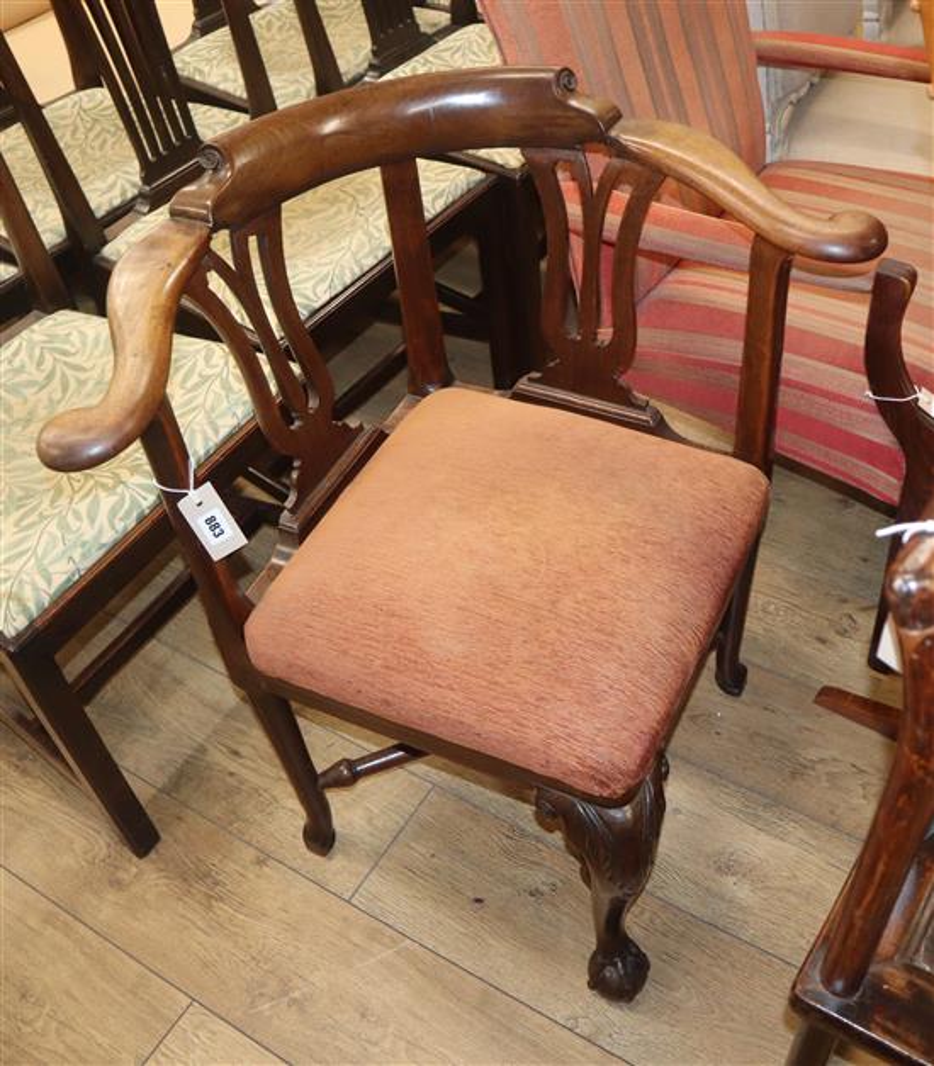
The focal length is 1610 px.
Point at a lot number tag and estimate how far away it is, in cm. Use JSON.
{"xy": [211, 521], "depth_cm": 145.6}
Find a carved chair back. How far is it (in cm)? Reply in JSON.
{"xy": [347, 150], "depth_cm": 154.5}
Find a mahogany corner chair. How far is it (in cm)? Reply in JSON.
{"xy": [467, 489], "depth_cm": 156.6}
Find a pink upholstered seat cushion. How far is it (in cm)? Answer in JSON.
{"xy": [517, 588], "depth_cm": 147.4}
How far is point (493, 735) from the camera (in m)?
1.42
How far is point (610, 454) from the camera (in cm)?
159.0
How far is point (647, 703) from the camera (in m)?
1.41
